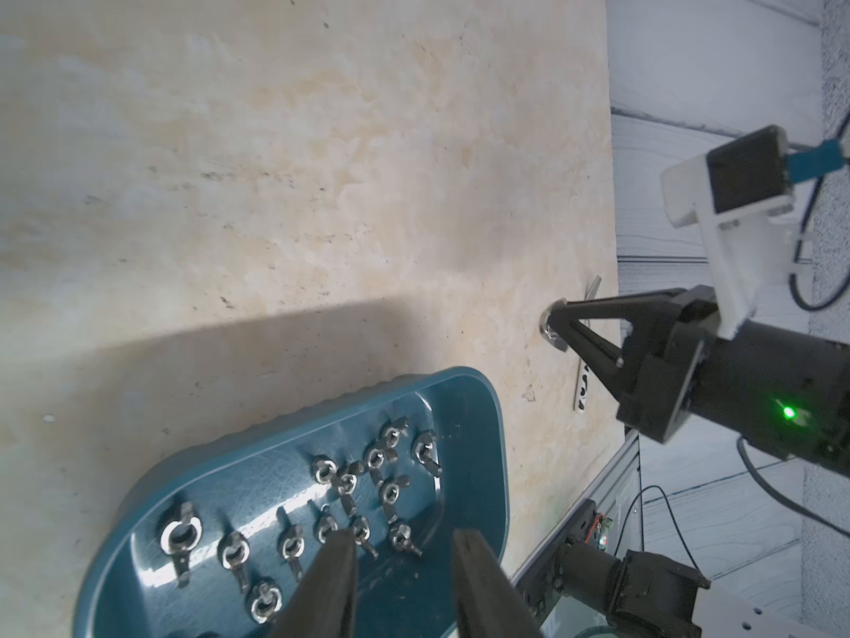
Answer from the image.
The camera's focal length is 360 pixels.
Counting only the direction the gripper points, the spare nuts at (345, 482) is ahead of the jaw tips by 4.6 inches.
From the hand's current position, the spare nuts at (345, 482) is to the left.
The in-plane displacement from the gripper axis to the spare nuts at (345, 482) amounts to 1.2 inches left and 4.4 inches down.
